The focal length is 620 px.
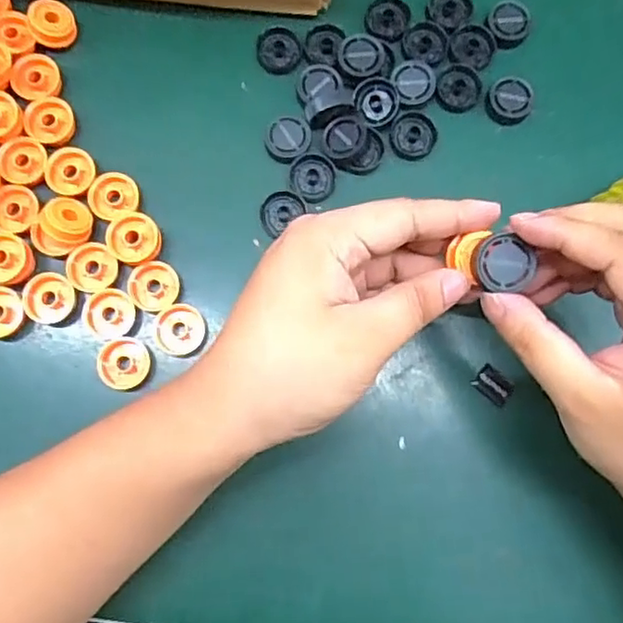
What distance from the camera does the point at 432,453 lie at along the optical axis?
325 millimetres

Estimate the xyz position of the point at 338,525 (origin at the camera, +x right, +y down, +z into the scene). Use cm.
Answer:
(1.4, 10.7, 31.2)

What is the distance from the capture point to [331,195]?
0.341 m

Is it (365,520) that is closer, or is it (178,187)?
(365,520)

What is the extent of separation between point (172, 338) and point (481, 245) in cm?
16.0

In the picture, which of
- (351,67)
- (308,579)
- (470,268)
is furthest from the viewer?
(351,67)

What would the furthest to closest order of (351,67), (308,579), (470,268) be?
(351,67) → (308,579) → (470,268)

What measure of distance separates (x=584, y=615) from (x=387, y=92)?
0.290 meters

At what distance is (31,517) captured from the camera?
23.9cm

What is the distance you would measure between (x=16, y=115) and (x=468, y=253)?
245 millimetres

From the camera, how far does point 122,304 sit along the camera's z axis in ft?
1.055

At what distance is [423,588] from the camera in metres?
0.312

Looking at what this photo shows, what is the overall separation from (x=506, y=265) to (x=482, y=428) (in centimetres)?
10.8

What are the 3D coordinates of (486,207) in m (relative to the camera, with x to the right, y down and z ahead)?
(0.074, -0.044, 0.262)

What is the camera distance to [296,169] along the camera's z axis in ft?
1.101

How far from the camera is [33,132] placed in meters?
0.332

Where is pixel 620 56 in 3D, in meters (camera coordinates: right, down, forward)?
(0.183, -0.151, 0.370)

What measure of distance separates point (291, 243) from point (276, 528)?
0.485ft

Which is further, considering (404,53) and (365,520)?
(404,53)

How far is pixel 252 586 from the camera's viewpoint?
0.302 metres

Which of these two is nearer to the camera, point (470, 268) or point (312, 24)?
point (470, 268)

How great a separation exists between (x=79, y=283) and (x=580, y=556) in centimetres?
29.2

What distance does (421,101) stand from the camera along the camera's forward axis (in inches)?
13.56
